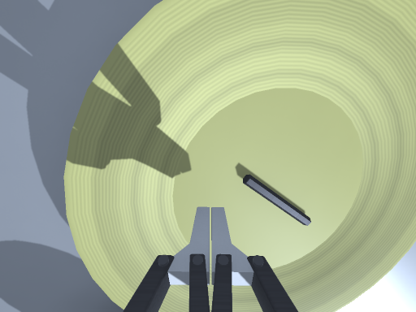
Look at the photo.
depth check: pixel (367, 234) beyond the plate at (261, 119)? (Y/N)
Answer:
Y
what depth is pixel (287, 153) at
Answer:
132 mm
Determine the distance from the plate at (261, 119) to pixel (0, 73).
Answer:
148 mm
